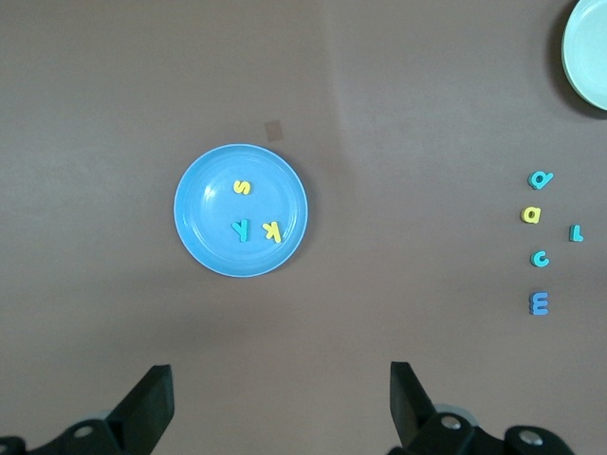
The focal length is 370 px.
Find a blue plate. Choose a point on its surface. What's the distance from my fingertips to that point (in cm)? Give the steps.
Where the fingertips would meet: at (283, 370), depth ≈ 16.4 cm
Blue plate: at (204, 204), depth ≈ 56.0 cm
Forward = object depth − fingertip depth = 56.0 − 16.4 = 39.6 cm
Right of the fingertips ≈ -14.5 cm
Down from the fingertips ≈ -10.4 cm
Distance = √(forward² + right² + down²) = √(39.6² + (-14.5)² + (-10.4)²) = 43.4 cm
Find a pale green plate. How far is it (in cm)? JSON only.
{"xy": [580, 67], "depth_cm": 53.3}
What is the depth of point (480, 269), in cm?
58.0
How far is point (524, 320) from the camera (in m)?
0.589
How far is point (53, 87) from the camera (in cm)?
54.6
